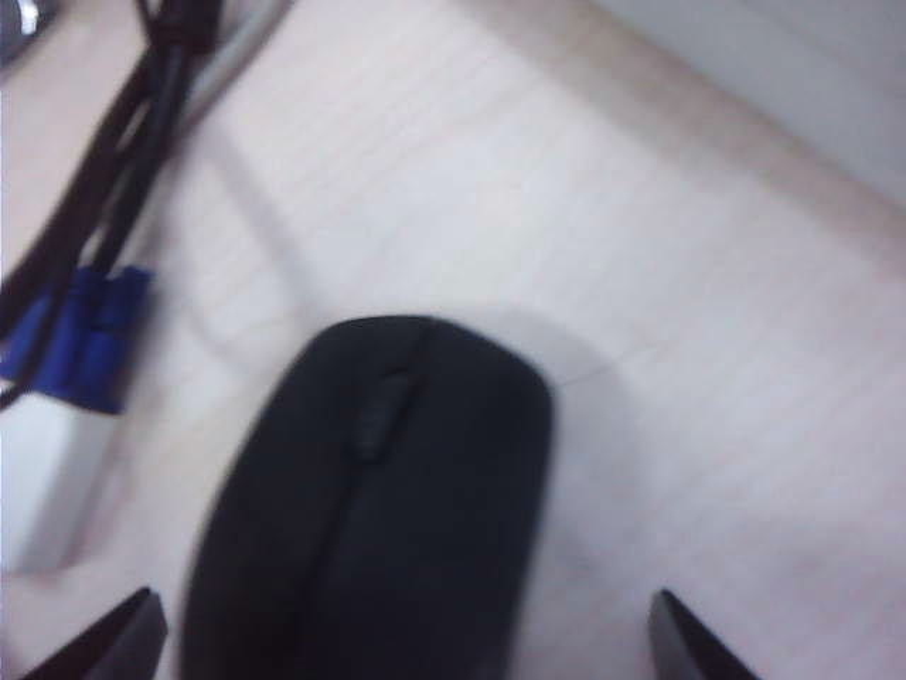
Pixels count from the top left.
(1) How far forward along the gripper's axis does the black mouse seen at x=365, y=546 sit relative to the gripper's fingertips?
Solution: 0.012 m
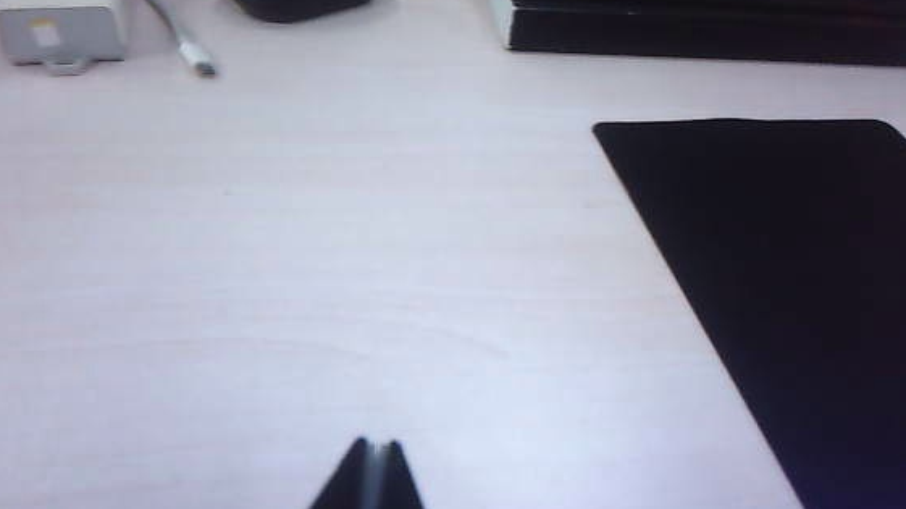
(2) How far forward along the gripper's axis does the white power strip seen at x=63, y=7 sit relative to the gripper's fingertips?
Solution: 0.283 m
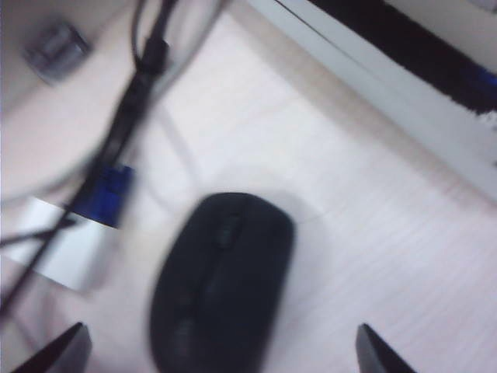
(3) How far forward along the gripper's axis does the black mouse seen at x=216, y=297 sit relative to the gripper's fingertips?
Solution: 0.047 m
